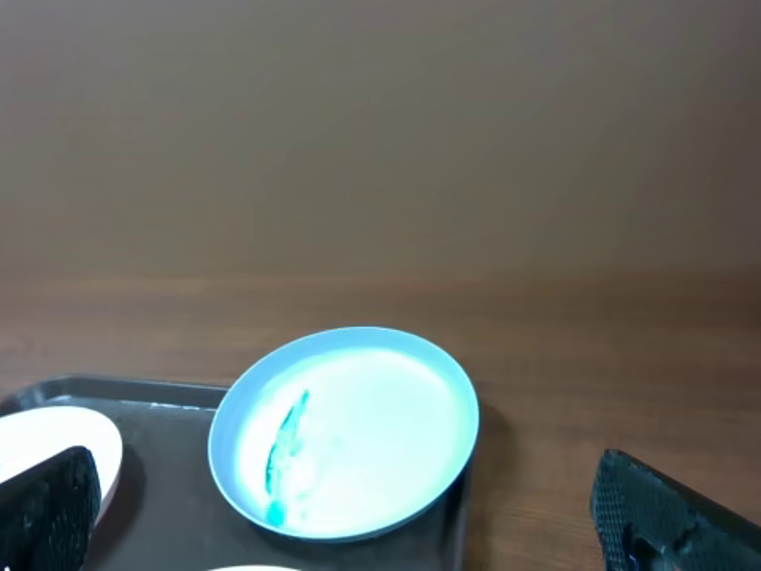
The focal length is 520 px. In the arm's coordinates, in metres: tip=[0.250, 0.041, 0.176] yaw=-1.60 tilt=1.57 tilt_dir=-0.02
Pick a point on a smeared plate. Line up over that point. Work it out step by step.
Smeared plate: at (344, 427)
Where the gripper would land: below the image
Error right in the image ≈ -0.022 m
Error up in the image ≈ 0.215 m
Image right, in the arm's axes = (cos(yaw), sin(yaw)) = (cos(-1.60), sin(-1.60)) = (-0.029, -1.000)
Image up, in the arm's axes = (-sin(yaw), cos(yaw)) = (1.000, -0.029)
Move = error right · image right + error up · image up = -0.022 · (-0.029, -1.000) + 0.215 · (1.000, -0.029) = (0.216, 0.016) m
New position = tip + move = (0.250, 0.041) + (0.216, 0.016) = (0.466, 0.057) m
Distance to move = √(0.216² + 0.016²) = 0.217 m
Lined up to begin with (within 0.02 m)? 0.217 ≥ 0.02, so no
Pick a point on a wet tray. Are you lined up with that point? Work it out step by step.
Wet tray: at (172, 525)
Where the gripper would land: below the image
Error right in the image ≈ -0.133 m
Error up in the image ≈ 0.154 m
Image right, in the arm's axes = (cos(yaw), sin(yaw)) = (cos(-1.60), sin(-1.60)) = (-0.029, -1.000)
Image up, in the arm's axes = (-sin(yaw), cos(yaw)) = (1.000, -0.029)
Move = error right · image right + error up · image up = -0.133 · (-0.029, -1.000) + 0.154 · (1.000, -0.029) = (0.158, 0.129) m
New position = tip + move = (0.250, 0.041) + (0.158, 0.129) = (0.408, 0.170) m
Distance to move = √(0.158² + 0.129²) = 0.204 m
Lined up (within 0.02 m)? 0.204 ≥ 0.02, so no
